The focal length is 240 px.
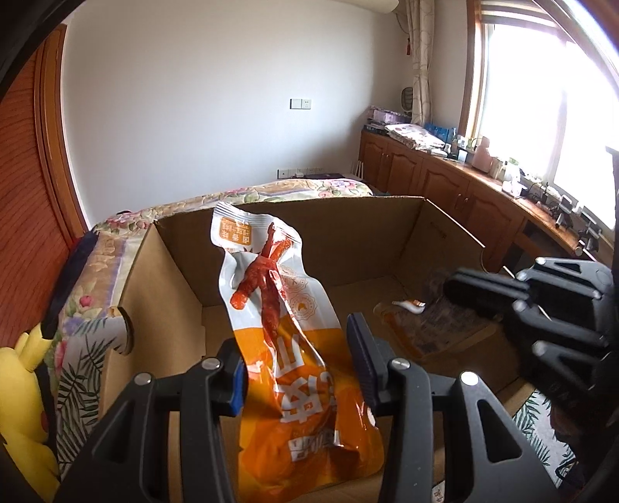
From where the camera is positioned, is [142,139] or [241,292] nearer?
[241,292]

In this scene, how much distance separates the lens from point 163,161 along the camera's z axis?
145.2 centimetres

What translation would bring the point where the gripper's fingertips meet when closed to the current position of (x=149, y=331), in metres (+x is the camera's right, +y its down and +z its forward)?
(-0.111, 0.017, 0.004)

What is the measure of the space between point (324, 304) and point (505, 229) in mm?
1299

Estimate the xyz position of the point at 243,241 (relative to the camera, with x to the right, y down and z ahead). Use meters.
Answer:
(-0.039, -0.009, 0.140)

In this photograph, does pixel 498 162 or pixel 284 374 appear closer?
pixel 284 374

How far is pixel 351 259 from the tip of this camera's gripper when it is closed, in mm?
164

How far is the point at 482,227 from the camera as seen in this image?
105.9cm

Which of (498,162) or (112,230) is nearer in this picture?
(112,230)

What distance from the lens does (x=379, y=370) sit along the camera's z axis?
0.08 meters

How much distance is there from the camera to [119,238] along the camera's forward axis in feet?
2.40

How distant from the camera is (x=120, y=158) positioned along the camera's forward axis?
126.3 cm

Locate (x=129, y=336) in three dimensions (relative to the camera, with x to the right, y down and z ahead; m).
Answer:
(-0.110, 0.049, 0.110)

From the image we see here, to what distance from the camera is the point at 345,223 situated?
0.25 meters

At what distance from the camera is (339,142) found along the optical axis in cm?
190.3

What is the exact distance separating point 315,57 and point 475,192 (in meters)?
1.50

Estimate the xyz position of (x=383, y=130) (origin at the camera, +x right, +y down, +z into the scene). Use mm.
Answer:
(604, -1016, 1647)

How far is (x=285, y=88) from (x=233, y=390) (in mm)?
1922

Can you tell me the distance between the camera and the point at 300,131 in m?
1.73

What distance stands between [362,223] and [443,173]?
4.403ft

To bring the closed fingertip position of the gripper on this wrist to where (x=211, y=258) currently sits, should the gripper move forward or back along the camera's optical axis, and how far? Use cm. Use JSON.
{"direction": "forward", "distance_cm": 9.7}

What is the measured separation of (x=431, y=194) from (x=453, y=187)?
0.20m

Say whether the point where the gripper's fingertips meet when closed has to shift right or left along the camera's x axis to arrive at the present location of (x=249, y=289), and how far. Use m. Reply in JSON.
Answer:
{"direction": "left", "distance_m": 0.029}

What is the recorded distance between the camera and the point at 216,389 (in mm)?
67

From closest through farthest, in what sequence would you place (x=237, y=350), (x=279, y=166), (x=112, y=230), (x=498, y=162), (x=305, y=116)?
(x=237, y=350) → (x=112, y=230) → (x=498, y=162) → (x=305, y=116) → (x=279, y=166)

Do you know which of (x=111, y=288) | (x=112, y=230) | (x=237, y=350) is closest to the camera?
(x=237, y=350)

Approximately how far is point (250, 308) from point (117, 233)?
101.9 centimetres
